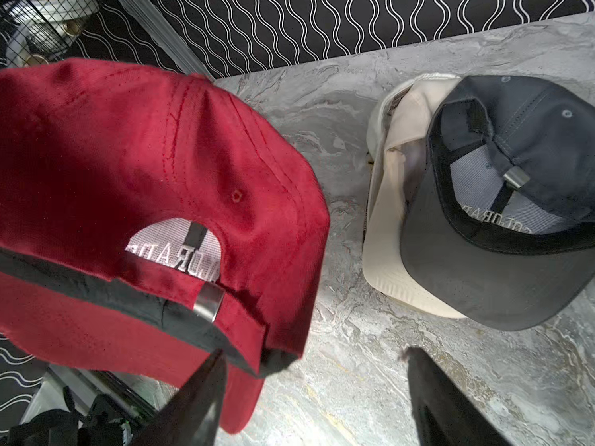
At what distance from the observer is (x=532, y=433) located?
0.245 meters

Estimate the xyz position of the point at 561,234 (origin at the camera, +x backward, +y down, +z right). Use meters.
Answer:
(-0.240, 0.011, 0.258)

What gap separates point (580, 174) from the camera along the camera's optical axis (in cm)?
23.6

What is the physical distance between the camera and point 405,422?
0.970ft

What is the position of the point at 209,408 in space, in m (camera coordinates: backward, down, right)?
(-0.085, 0.052, -0.026)

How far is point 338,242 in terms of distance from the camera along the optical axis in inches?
16.36

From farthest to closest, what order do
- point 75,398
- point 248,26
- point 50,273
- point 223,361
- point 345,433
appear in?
point 248,26
point 75,398
point 345,433
point 50,273
point 223,361

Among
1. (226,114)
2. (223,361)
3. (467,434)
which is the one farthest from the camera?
(226,114)

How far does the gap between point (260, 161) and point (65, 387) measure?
0.670 metres

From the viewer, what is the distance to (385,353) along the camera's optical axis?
0.330m

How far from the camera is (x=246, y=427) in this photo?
377 mm

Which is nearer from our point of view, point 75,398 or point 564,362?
point 564,362

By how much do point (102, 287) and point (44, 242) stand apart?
0.037 metres

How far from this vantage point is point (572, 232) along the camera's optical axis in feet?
0.763

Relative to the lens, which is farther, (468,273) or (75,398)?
(75,398)

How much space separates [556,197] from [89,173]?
0.396 m

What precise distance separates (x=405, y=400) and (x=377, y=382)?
3.4 centimetres

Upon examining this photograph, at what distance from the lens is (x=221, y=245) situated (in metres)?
0.171

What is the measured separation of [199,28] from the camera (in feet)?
2.266

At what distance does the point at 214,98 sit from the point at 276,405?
14.52 inches

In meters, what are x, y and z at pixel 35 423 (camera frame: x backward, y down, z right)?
(-0.390, 0.244, -0.340)

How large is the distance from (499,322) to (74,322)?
0.365m

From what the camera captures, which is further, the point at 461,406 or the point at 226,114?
the point at 226,114
